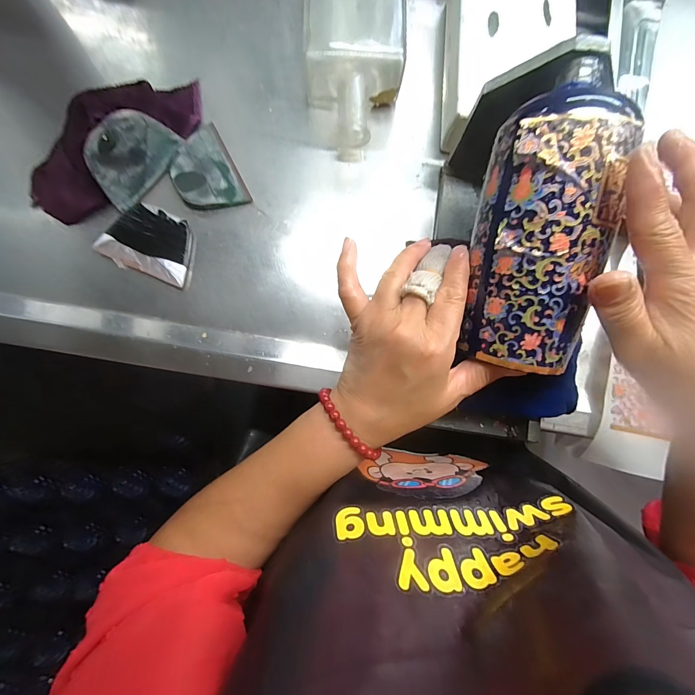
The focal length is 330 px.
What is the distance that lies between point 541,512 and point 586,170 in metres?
0.207

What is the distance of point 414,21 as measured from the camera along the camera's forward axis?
13.41 inches

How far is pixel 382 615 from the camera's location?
15.6cm

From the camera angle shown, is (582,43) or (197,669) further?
(582,43)

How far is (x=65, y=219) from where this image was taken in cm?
30.5

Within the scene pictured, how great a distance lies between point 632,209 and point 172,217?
34.3cm

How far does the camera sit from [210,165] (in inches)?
12.29

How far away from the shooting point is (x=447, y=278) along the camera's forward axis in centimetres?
22.7

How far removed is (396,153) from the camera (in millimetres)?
331

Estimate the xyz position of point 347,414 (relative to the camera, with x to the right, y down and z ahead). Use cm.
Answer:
(0.0, 4.7, 23.1)

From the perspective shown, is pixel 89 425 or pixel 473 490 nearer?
pixel 473 490

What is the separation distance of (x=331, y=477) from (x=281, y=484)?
1.44 inches

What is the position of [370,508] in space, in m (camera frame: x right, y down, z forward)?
(0.015, 0.104, 0.214)

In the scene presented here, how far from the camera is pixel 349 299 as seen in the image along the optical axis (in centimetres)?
23.3

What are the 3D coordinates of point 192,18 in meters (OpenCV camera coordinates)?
(-0.159, -0.338, 0.338)

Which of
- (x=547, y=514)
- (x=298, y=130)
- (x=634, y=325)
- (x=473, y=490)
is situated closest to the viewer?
(x=634, y=325)

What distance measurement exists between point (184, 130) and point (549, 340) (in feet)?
1.185

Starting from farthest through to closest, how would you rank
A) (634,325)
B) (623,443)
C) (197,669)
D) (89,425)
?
(89,425), (623,443), (634,325), (197,669)

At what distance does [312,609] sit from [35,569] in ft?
3.015

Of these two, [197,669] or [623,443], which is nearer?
[197,669]

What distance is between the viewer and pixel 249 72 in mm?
331

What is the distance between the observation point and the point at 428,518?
0.691 ft

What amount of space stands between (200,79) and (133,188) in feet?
0.431
